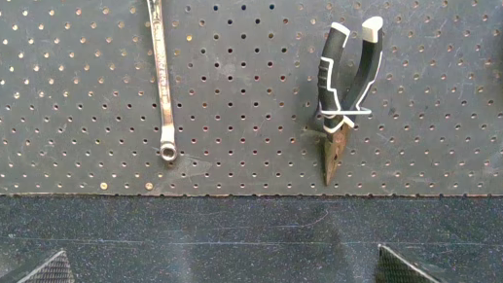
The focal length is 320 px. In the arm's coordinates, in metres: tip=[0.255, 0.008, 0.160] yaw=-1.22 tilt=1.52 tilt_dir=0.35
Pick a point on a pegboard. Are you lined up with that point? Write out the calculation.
Pegboard: at (34, 111)
Going straight down, the gripper lands: below the picture
Gap right in the picture: about -0.207 m
Gap up in the picture: about 0.233 m
Picture right, in the arm's axes = (cos(yaw), sin(yaw)) = (cos(-1.22), sin(-1.22)) = (0.344, -0.939)
Picture up, in the arm's axes = (-sin(yaw), cos(yaw)) = (0.939, 0.344)
Move = gap right * picture right + gap up * picture up = -0.207 * (0.344, -0.939) + 0.233 * (0.939, 0.344) = (0.148, 0.275) m
New position = tip + move = (0.255, 0.008) + (0.148, 0.275) = (0.403, 0.283) m
Distance to move = sqrt(0.148^2 + 0.275^2) = 0.312 m
Lined up (within 0.02 m)? 0.312 >= 0.02, so no
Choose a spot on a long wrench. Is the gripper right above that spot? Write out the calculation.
Long wrench: at (166, 151)
Going straight down, the gripper lands: below the picture
Gap right in the picture: about -0.067 m
Gap up in the picture: about 0.229 m
Picture right, in the arm's axes = (cos(yaw), sin(yaw)) = (cos(-1.22), sin(-1.22)) = (0.344, -0.939)
Picture up, in the arm's axes = (-sin(yaw), cos(yaw)) = (0.939, 0.344)
Move = gap right * picture right + gap up * picture up = -0.067 * (0.344, -0.939) + 0.229 * (0.939, 0.344) = (0.192, 0.142) m
New position = tip + move = (0.255, 0.008) + (0.192, 0.142) = (0.447, 0.150) m
Distance to move = sqrt(0.192^2 + 0.142^2) = 0.239 m
Lined up (within 0.02 m)? 0.239 >= 0.02, so no
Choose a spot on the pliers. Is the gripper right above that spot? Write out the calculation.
Pliers: at (341, 100)
Going straight down, the gripper lands: below the picture
Gap right in the picture: about 0.108 m
Gap up in the picture: about 0.227 m
Picture right, in the arm's axes = (cos(yaw), sin(yaw)) = (cos(-1.22), sin(-1.22)) = (0.344, -0.939)
Picture up, in the arm's axes = (-sin(yaw), cos(yaw)) = (0.939, 0.344)
Move = gap right * picture right + gap up * picture up = 0.108 * (0.344, -0.939) + 0.227 * (0.939, 0.344) = (0.250, -0.023) m
New position = tip + move = (0.255, 0.008) + (0.250, -0.023) = (0.505, -0.015) m
Distance to move = sqrt(0.250^2 + (-0.023)^2) = 0.251 m
Lined up (within 0.02 m)? 0.251 >= 0.02, so no
